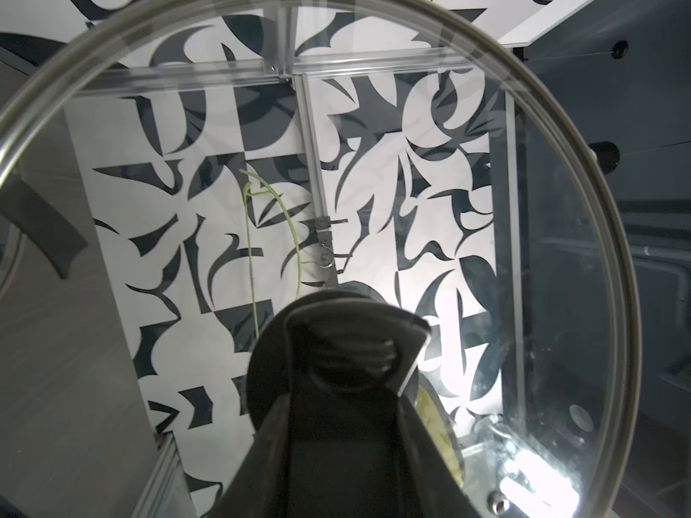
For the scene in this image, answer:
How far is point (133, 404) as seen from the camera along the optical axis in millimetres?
584

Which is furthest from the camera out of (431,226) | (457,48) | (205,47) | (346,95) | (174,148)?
(431,226)

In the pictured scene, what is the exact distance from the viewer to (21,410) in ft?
1.154

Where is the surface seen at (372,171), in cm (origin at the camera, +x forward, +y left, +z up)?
(70.2, -6.5, 20.1)

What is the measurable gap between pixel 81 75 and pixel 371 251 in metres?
0.653

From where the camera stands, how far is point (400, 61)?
665 mm

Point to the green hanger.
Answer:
[250, 251]

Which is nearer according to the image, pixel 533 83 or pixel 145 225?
pixel 533 83

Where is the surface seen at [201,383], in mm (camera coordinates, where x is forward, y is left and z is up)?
(694, 345, -278)

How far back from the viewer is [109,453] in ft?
1.621

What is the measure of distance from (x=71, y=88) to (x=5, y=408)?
0.439 meters

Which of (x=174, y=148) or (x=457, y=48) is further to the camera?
(x=174, y=148)

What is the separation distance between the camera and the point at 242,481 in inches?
2.52

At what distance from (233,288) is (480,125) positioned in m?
0.729

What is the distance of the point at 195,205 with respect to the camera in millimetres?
626

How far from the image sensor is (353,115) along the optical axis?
2.210ft

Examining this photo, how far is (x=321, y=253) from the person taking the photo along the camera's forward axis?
70.7cm

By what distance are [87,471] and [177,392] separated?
246 mm
